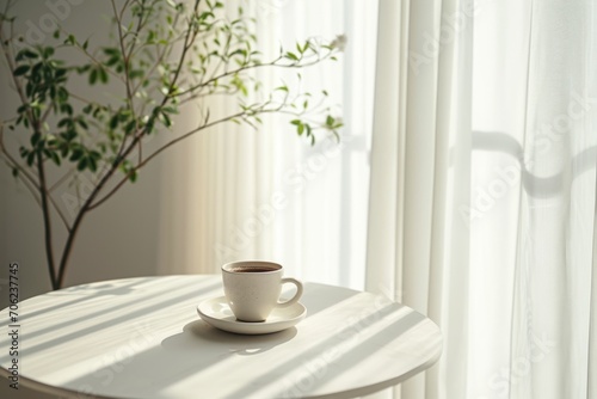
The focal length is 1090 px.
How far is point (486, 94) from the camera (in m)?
1.850
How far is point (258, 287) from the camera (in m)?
1.445
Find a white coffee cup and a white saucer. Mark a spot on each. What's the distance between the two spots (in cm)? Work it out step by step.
White coffee cup: pixel (256, 288), depth ≈ 144.3 cm
White saucer: pixel (231, 323), depth ≈ 142.7 cm
Difference across the image ≈ 5.5 cm
Depth difference = 144.3 - 142.7 = 1.6 cm
Total distance = √(difference across the image² + depth difference²) = √(5.5² + 1.6²) = 5.7 cm
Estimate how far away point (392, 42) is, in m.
1.942
